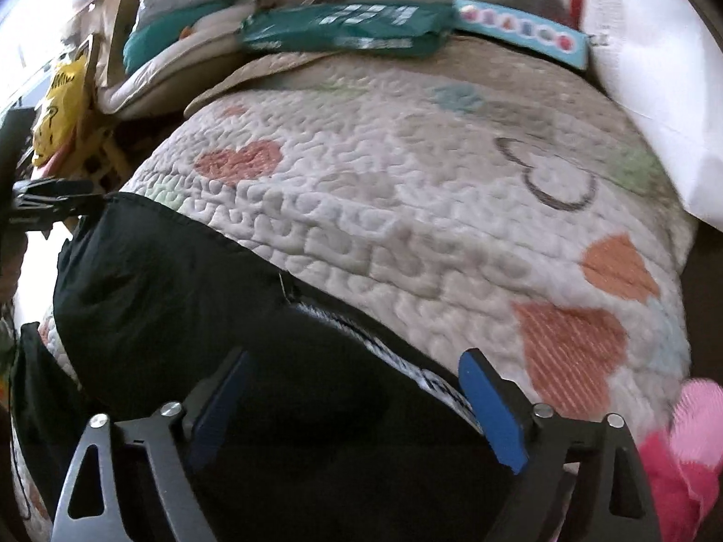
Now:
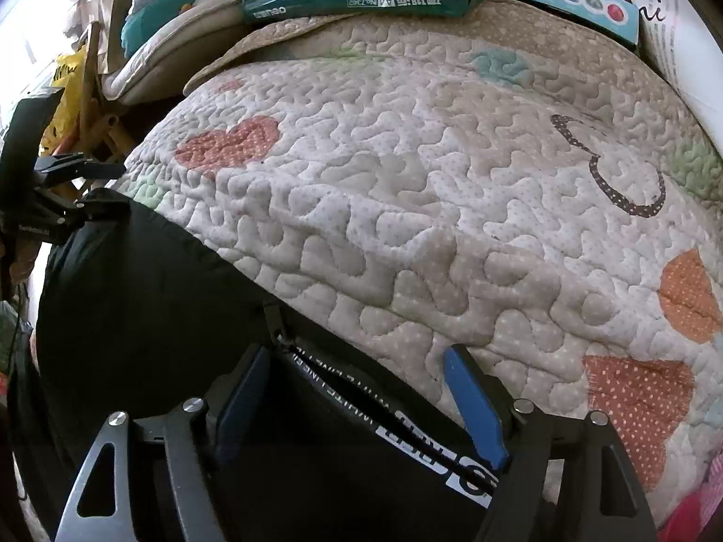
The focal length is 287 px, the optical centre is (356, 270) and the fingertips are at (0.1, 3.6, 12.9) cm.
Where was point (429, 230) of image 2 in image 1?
[394, 220]
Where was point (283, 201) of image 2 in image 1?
[293, 203]
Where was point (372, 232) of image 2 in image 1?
[356, 222]
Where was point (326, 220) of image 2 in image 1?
[324, 215]
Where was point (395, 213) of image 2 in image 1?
[372, 210]
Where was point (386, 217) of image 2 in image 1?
[366, 212]
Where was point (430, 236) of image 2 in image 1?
[395, 223]
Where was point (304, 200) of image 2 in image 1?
[308, 202]
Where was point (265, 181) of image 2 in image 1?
[277, 189]
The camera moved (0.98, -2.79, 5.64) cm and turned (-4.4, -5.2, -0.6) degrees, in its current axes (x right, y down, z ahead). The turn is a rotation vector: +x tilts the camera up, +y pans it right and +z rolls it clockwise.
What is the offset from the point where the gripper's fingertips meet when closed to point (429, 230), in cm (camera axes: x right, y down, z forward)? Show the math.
Same point in image 1: (394, 220)
Lens distortion: small
Corrected for the turn = (394, 220) rotated by (4.4, 5.2, 0.6) degrees = (422, 196)
Parallax in y = 196 - 230 = -34 px
Pixels from centre = 196 - 270 = -74 px
Depth = (focal length * move down - pixels from centre * move ahead) / parallax = (287 * (-2.79) - (-74) * 5.64) / (-34) = (-800.73 - (-417.36)) / (-34) = -383.37 / (-34) = 11.3 cm
Right of the camera = (x - centre x) * depth / focal length = (429 - 356) * 11.3 / 287 = 2.9 cm
Down from the camera = (y - centre y) * depth / focal length = (230 - 270) * 11.3 / 287 = -1.6 cm
Offset = (right, down, depth) - fingertips = (2.9, -1.6, 11.3) - (0.1, 3.6, 12.9) = (2.8, -5.2, -1.6) cm
Between the fingers? no
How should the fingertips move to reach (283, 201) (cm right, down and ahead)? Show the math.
Same point in image 1: (293, 203)
Lens distortion: small
Corrected for the turn = (293, 203) rotated by (4.4, 5.2, 0.6) degrees = (320, 180)
Parallax in x = 320 - 283 = 37 px
Pixels from centre = 320 - 356 = -36 px
Depth = (focal length * move right - pixels from centre * move ahead) / parallax = (287 * 0.98 - (-36) * 5.64) / 37 = (281.26 - (-203.04)) / 37 = 484.3 / 37 = 13.1 cm
Right of the camera: about -3.5 cm
Down from the camera: about -3.3 cm
Offset = (right, down, depth) - fingertips = (-3.5, -3.3, 13.1) - (0.1, 3.6, 12.9) = (-3.6, -6.9, 0.2) cm
Between the fingers? no
